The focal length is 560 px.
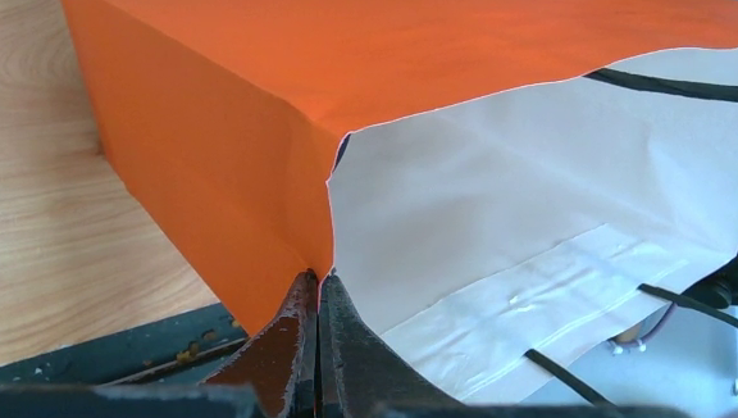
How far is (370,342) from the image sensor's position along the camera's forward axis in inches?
3.71

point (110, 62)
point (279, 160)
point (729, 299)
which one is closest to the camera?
point (279, 160)

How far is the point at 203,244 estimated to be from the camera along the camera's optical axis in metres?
0.212

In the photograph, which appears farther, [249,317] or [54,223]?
[54,223]

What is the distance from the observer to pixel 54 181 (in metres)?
0.313

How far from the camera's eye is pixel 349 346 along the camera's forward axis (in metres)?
0.092

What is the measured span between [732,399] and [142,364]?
82.3cm

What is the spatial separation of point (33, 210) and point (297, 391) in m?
0.300

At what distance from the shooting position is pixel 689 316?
2.401 ft

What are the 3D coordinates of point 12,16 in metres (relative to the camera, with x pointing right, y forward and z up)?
(-0.202, 0.296, 0.109)

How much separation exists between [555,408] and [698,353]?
847mm

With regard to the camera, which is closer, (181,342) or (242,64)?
(242,64)

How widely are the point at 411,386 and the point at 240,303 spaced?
0.132 metres

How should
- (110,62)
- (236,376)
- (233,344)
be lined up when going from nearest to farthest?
1. (236,376)
2. (110,62)
3. (233,344)

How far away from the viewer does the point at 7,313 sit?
0.303 meters

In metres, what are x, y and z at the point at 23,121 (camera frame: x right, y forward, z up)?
(-0.199, 0.302, 0.051)

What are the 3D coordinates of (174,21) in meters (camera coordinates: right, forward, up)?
(-0.069, 0.190, 0.066)

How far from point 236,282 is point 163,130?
6.9 cm

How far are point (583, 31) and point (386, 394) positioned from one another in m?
0.161

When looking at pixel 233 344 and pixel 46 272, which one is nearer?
pixel 46 272

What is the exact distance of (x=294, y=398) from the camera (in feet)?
0.232

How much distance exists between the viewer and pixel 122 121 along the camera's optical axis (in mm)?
262

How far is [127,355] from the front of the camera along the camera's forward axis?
0.353m
